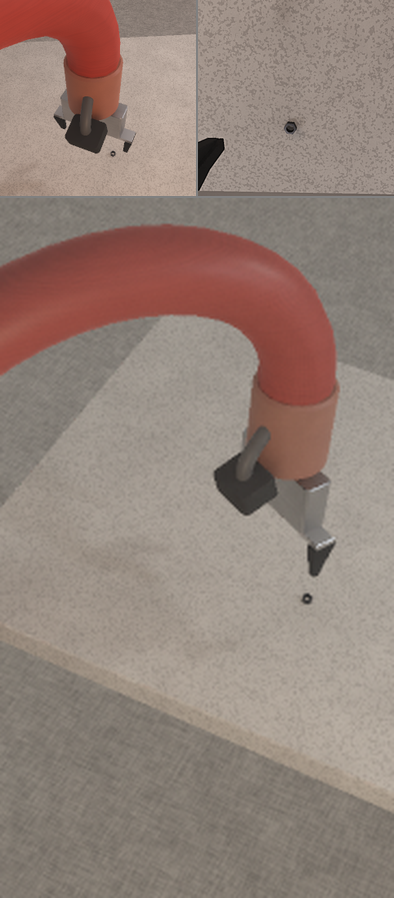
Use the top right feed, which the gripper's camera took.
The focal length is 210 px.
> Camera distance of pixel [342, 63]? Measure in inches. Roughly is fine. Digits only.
7
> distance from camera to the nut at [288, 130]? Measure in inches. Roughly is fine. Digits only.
7
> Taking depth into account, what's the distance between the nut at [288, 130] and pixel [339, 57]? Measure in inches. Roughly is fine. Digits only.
3
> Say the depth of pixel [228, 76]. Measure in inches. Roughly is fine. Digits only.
7
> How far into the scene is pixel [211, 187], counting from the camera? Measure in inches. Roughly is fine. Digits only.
8
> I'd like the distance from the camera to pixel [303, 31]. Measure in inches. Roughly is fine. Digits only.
6
